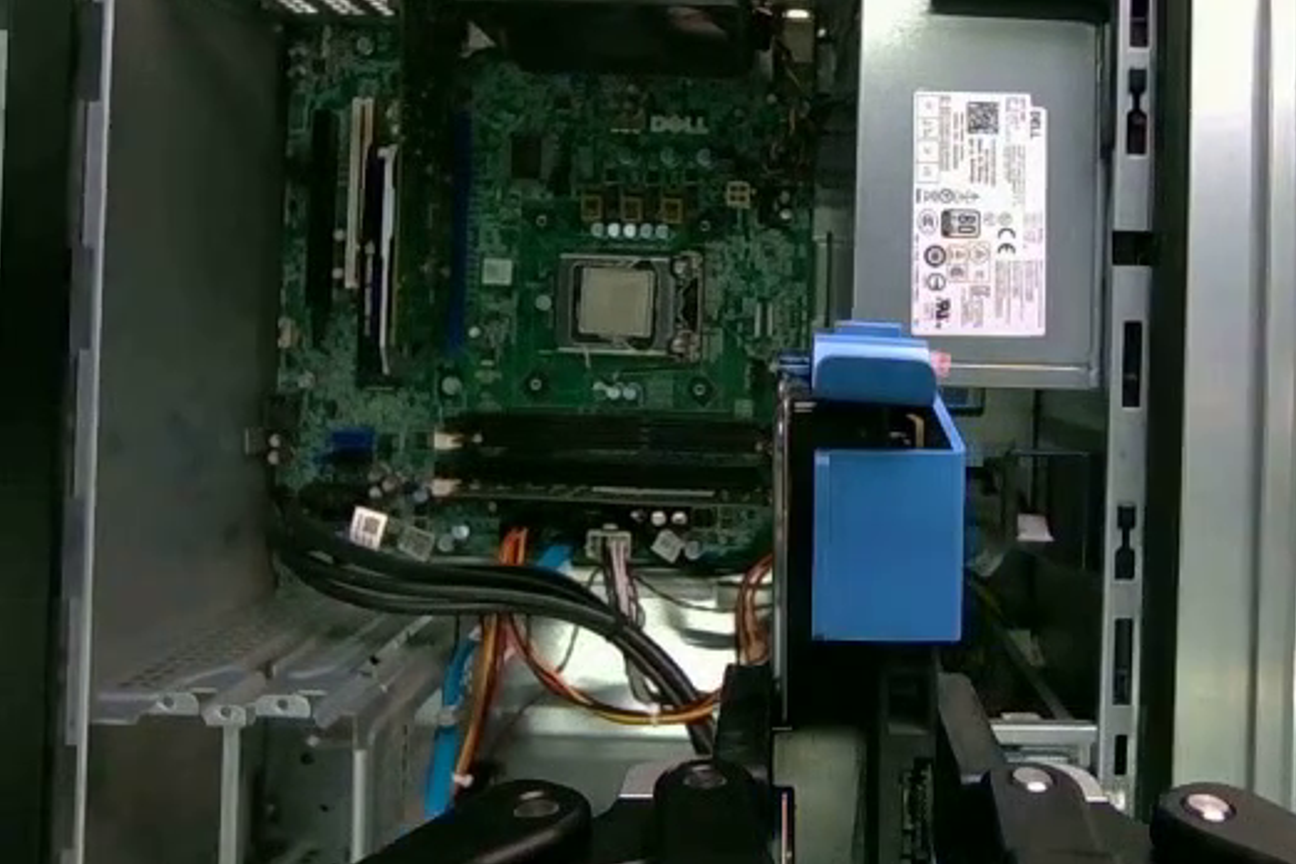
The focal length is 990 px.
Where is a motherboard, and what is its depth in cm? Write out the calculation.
Position in the image: (552, 271)
Edge pixels: (284, 283), (810, 310)
Size in pixels = sqrt((810 - 284)^2 + (310 - 283)^2) = 527 px
Real size ≈ 24.1 cm
Depth = focal length * real size / size in pixels = 990 * 24.1 / 527 = 45.3 cm
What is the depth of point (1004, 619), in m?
0.440
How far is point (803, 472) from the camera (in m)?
0.137
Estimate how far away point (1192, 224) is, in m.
0.474
